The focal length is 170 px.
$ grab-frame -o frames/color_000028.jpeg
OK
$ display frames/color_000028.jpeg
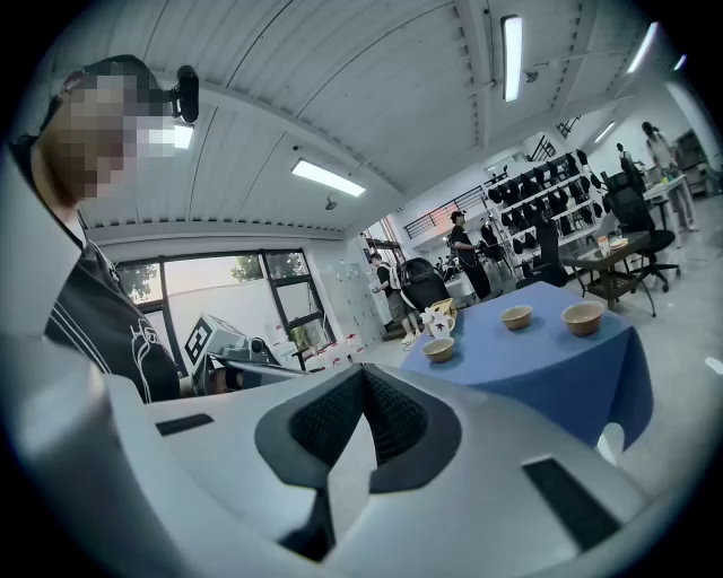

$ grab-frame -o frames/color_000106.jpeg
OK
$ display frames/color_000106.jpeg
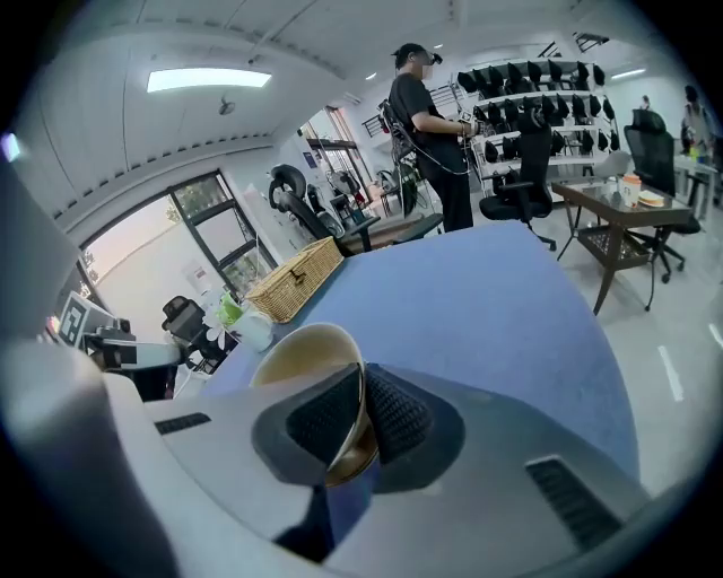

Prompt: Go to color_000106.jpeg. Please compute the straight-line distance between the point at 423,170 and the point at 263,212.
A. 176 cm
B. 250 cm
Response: B

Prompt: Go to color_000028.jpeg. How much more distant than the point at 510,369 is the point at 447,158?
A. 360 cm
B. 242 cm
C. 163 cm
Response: B

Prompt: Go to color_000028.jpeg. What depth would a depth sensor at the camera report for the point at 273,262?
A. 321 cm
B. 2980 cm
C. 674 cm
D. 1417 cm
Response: A

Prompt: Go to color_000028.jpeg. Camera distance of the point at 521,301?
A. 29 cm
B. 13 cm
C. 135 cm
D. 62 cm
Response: D

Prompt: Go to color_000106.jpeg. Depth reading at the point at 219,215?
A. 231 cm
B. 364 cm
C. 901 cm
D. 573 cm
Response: A

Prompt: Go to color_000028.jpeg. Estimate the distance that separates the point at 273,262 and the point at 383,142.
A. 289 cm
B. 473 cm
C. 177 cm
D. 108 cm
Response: A

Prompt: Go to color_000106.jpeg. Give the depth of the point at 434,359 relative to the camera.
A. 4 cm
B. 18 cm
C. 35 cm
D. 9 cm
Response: B

